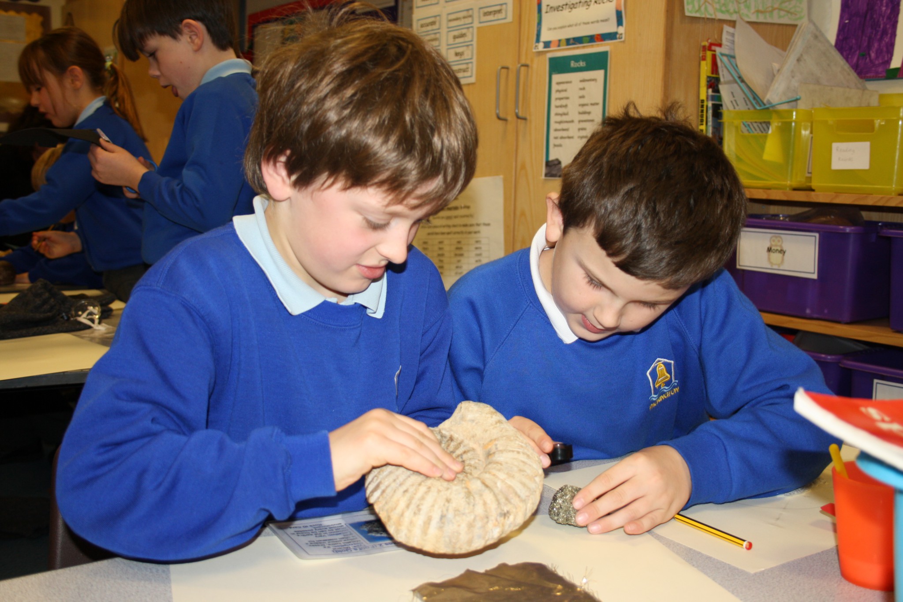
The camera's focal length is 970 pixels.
Question: Estimate how far the spiral fossil shell at column 468, row 494 lies from the yellow plastic crate at column 769, row 146 in the physical scene. Answer in mm. Return JSON.
Answer: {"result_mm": 1186}

Question: From the camera, how far is the spot at column 447, row 503 in mm? Return JSON.
Answer: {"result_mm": 941}

Question: What's the distance to the yellow plastic crate at column 769, row 146 from the camera position in mm? Return JSON.
Answer: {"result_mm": 1855}

Question: If you measured from the camera, would the spiral fossil shell or the boy in blue sweatshirt at column 286, row 313 be closer? Return JSON.
Answer: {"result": "spiral fossil shell"}

Question: As seen in the photo, which lies farther from the camera: the purple storage box at column 835, row 274 or the yellow pencil at column 714, row 532? Return JSON.
Answer: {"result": "purple storage box"}

Question: I'd like to know which is nearer the camera: the spot at column 452, row 2 or the spot at column 376, row 206. Return JSON.
Answer: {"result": "spot at column 376, row 206"}

